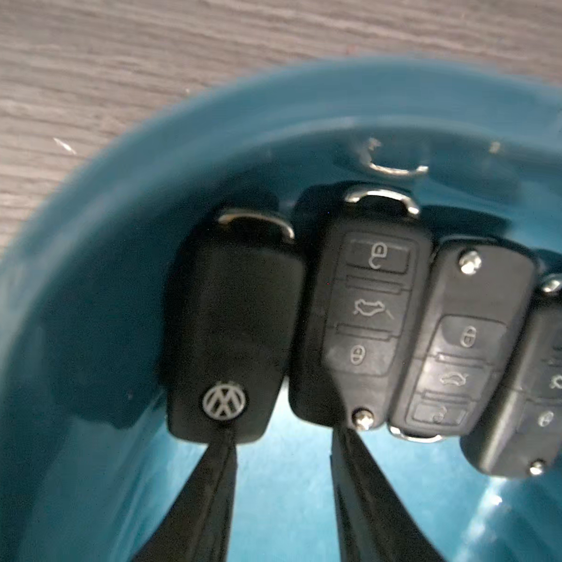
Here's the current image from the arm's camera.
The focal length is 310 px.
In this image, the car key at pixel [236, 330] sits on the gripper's left.
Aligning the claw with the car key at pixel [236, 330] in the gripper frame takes 12 mm to the left and 34 mm up.
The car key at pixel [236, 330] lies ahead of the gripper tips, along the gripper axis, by 10 mm.
